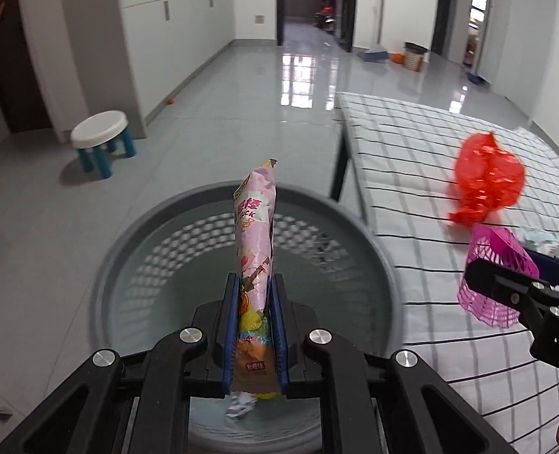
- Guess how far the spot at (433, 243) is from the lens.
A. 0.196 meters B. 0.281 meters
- B.
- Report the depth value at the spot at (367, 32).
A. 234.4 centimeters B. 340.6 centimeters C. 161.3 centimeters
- A.
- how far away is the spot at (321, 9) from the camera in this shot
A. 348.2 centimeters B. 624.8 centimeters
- A.
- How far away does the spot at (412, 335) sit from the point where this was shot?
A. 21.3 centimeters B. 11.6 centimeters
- A.
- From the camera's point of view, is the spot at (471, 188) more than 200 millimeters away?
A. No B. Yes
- B.
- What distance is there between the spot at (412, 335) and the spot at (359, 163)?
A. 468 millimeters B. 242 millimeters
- B.
